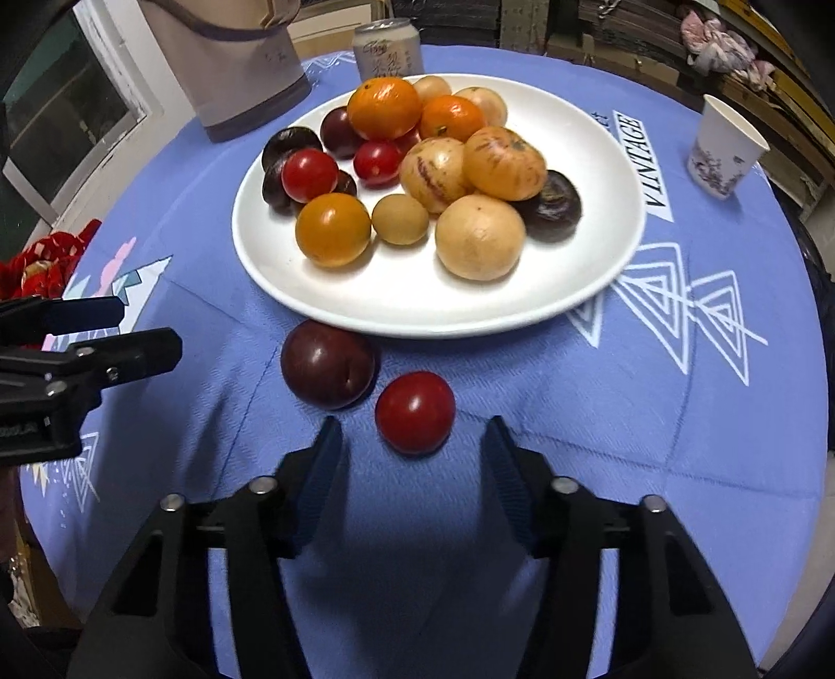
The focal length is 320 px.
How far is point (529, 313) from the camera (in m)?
0.113
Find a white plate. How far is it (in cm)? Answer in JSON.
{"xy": [398, 291], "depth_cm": 15.8}
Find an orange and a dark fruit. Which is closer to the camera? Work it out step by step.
Orange: at (384, 107), depth ~ 15.1 cm
Dark fruit: at (329, 366), depth ~ 12.2 cm
Comparison: 12.2 < 15.1
Closer: dark fruit
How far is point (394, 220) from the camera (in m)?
0.150
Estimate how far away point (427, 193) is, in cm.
15.1
